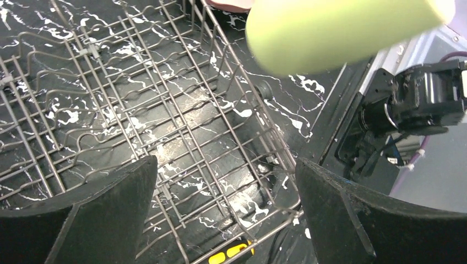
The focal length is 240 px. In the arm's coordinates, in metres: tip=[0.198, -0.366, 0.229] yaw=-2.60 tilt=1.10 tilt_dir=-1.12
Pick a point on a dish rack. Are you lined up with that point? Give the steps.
Dish rack: pixel (130, 91)
Where the gripper would land if lowered straight down: (202, 176)
Gap right in the image: about -0.107 m
Gap up in the image: about 0.121 m
Image right, in the arm's axes = (cos(yaw), sin(yaw)) = (cos(-2.60), sin(-2.60)) = (-0.857, -0.516)
Image up, in the arm's axes = (-sin(yaw), cos(yaw)) = (0.516, -0.857)
Move = gap right * image right + gap up * image up = -0.107 * (-0.857, -0.516) + 0.121 * (0.516, -0.857) = (0.154, -0.048) m
New position = tip + move = (0.198, -0.366) + (0.154, -0.048) = (0.352, -0.414) m
Distance to move = sqrt(0.154^2 + (-0.048)^2) = 0.161 m
Lined up (within 0.02 m)? 0.161 >= 0.02, so no
